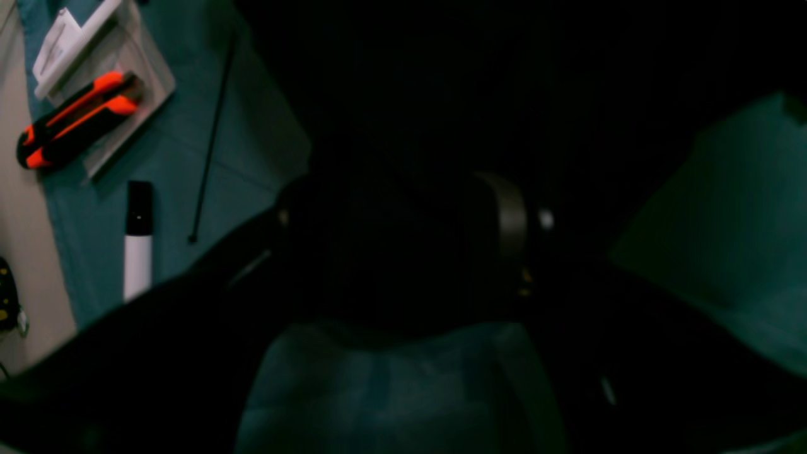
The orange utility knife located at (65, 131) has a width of 1.4 inches.
